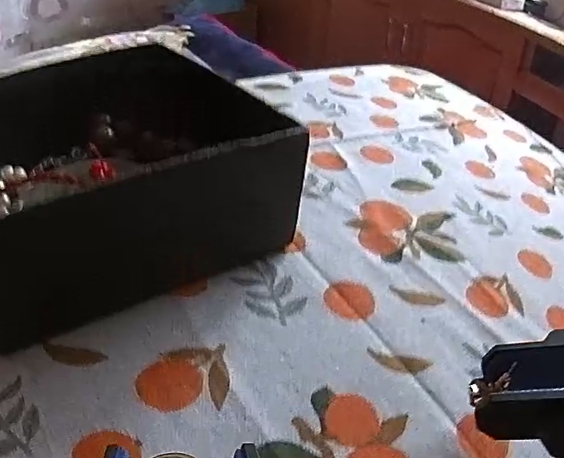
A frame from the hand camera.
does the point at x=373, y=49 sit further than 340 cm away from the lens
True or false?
False.
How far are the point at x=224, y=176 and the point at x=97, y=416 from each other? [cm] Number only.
8.9
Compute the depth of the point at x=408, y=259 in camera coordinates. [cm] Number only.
22.7
